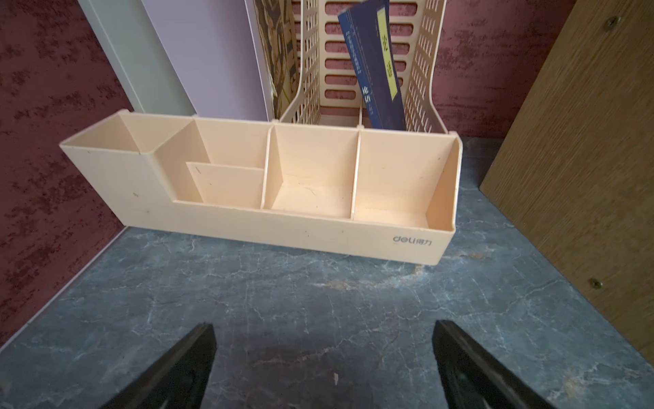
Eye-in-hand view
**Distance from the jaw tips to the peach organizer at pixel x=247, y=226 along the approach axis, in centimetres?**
Roughly 11.9 centimetres.

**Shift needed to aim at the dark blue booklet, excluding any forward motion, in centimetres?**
Approximately 4.4 centimetres to the right and 10.0 centimetres up.

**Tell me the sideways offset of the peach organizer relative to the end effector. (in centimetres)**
Roughly 7.1 centimetres to the left for the peach organizer.

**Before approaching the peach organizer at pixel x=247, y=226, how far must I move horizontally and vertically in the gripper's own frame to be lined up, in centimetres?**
To line the gripper up with the peach organizer at pixel x=247, y=226 in its own frame, it should move 7.1 centimetres to the left and 2.7 centimetres down.

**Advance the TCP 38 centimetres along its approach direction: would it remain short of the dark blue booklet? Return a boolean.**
False

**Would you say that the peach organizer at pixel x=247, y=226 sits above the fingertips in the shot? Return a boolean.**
True.

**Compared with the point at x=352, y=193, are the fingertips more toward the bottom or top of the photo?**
The fingertips are closer to the bottom edge than the point at x=352, y=193.

